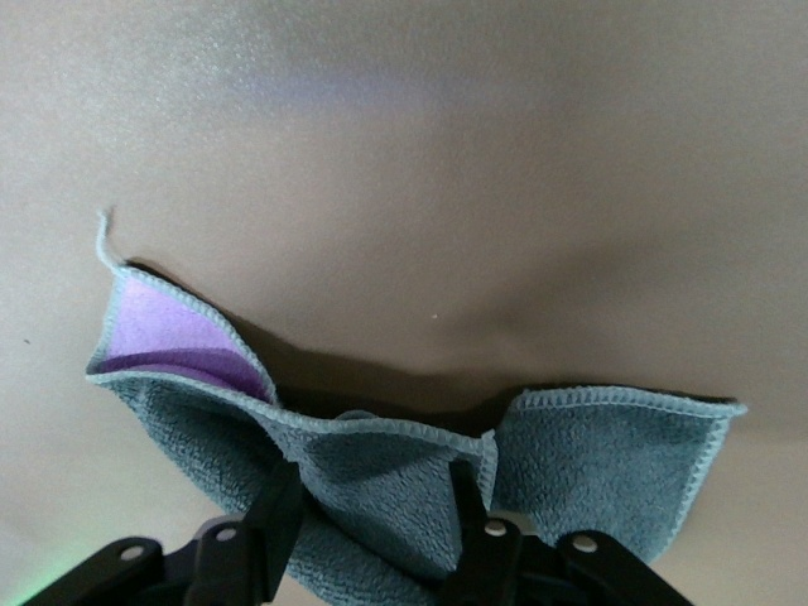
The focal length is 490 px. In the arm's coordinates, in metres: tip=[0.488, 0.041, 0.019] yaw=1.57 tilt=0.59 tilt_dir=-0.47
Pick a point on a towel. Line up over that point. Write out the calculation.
Towel: pixel (379, 486)
Where the gripper would land: (378, 473)
Error right in the image: about 0.000 m
Error up in the image: about -0.005 m
Image right, in the arm's axes = (cos(yaw), sin(yaw)) = (cos(1.57), sin(1.57)) = (0.001, 1.000)
Image up, in the arm's axes = (-sin(yaw), cos(yaw)) = (-1.000, 0.001)
Move = error right * image right + error up * image up = 0.000 * (0.001, 1.000) + (-0.005) * (-1.000, 0.001) = (0.005, 0.000) m
New position = tip + move = (0.488, 0.041) + (0.005, 0.000) = (0.493, 0.041) m
Distance to move = sqrt(0.005^2 + 0.000^2) = 0.005 m
Lined up to begin with (within 0.02 m)? 0.005 < 0.02, so yes
